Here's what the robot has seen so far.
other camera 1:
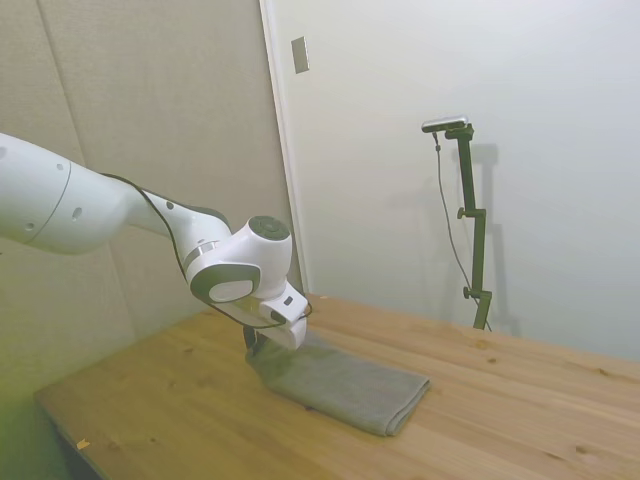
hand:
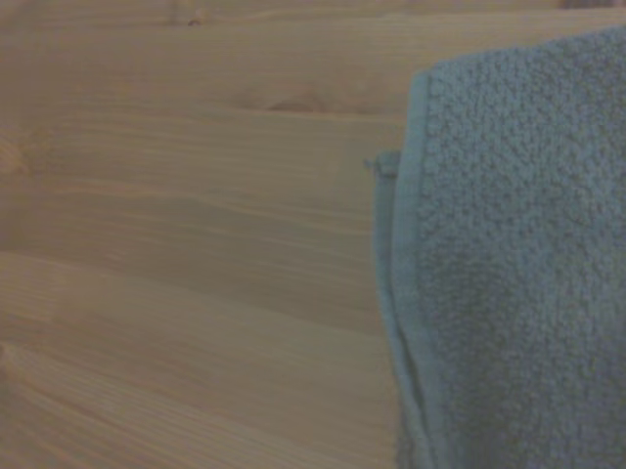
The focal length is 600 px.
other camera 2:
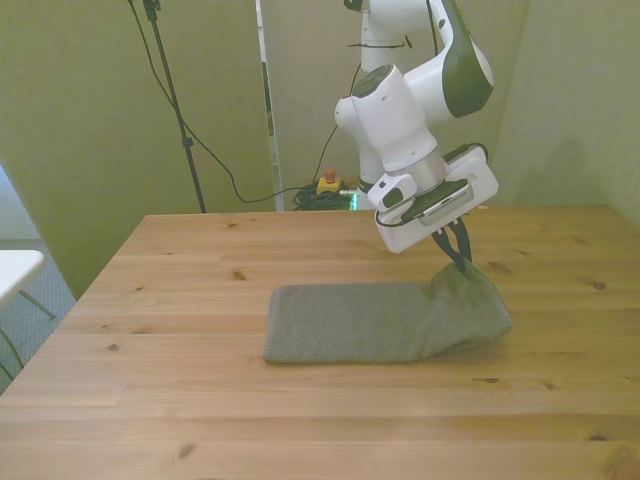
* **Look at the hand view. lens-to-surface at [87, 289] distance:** 30.8 centimeters
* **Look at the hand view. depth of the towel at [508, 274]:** 20.0 centimeters
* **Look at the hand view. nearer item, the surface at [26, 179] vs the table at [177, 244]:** The table at [177, 244]
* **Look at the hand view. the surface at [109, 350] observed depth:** 29.1 centimeters
